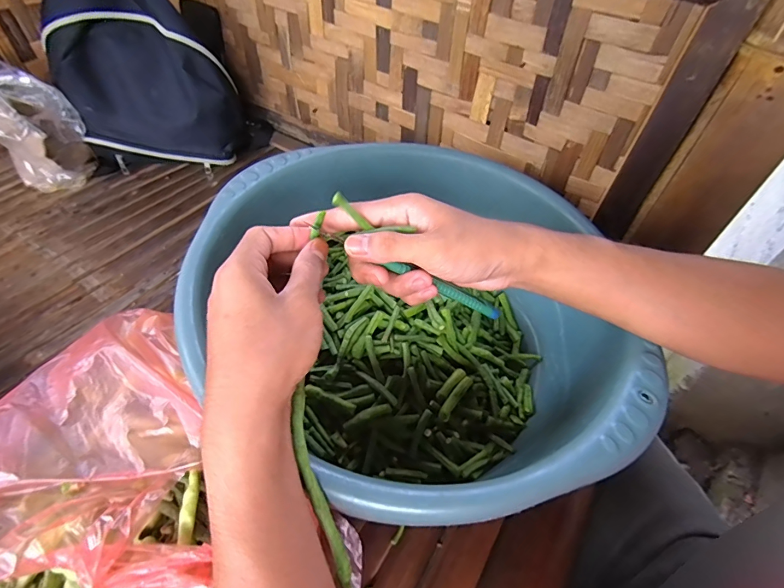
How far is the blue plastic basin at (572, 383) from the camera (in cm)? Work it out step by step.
Endpoints: (177, 345), (658, 348)
Physical size ≈ 43.1 cm
Apparent size = sqrt((658 - 177)^2 + (348 - 345)^2) = 481 px
Focal length ≈ 410 px
Depth = focal length * physical size / apparent size = 410 * 43.1 / 481 = 36.7 cm
